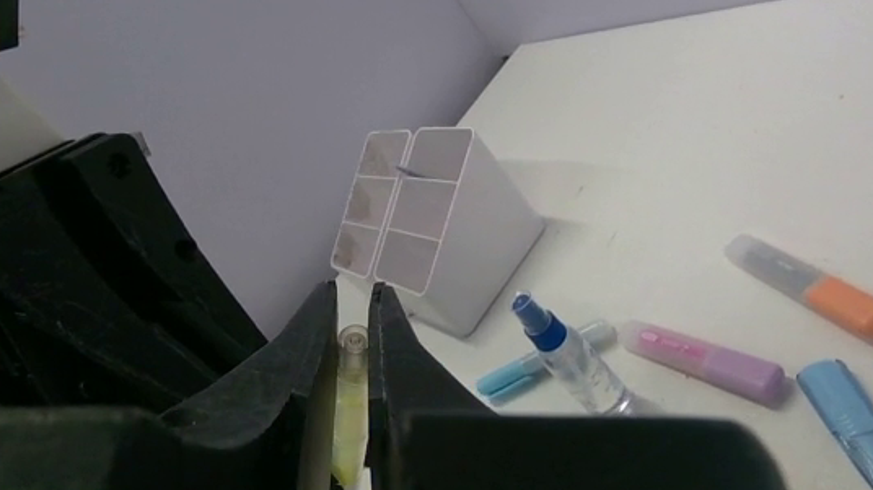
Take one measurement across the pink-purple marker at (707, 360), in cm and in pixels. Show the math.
Actual size ≈ 12.1 cm
Opposite edges: (622, 327), (786, 391)
Size in pixels = √((786 - 622)² + (391 - 327)²) = 176 px
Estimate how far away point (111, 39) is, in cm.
72.5
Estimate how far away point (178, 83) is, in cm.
77.0
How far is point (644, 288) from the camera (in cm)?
50.3
